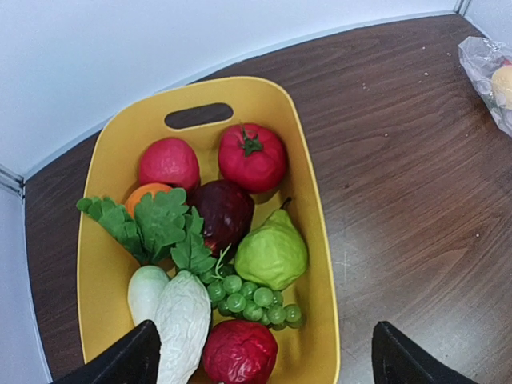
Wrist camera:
Input: The location of the yellow tub at column 108, row 172: how do I move the dark purple fruit at column 225, row 210 there, using the camera's left/right, up/down and forward/back?
Options: 13.1 cm to the right, 3.9 cm up, 0.7 cm forward | 13.1 cm to the left, 3.9 cm up, 0.7 cm forward | 13.1 cm to the right, 3.9 cm down, 0.7 cm forward | 13.1 cm to the left, 3.9 cm down, 0.7 cm forward
Output: 13.1 cm to the left, 3.9 cm up, 0.7 cm forward
Input: Gripper fingertips to the red cabbage, straight line: at most 8 cm?
Options: Yes | No
Output: No
Input: Compared with the yellow tub at column 108, row 172, is the tomato at column 253, row 156 further right or left in the photo?
Options: left | right
Output: right
